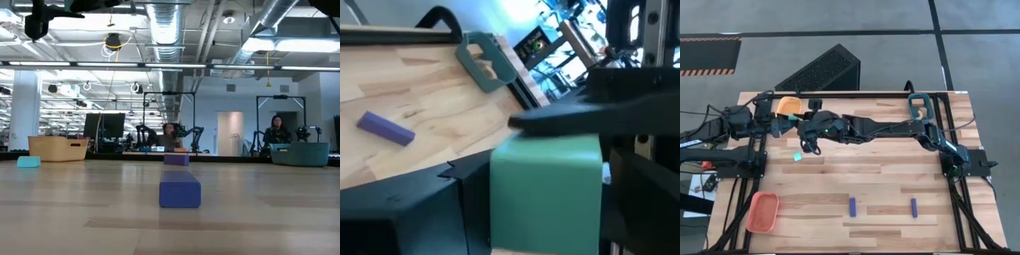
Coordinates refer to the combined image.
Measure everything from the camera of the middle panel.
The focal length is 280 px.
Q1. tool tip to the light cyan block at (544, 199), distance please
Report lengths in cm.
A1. That's about 2.9 cm.

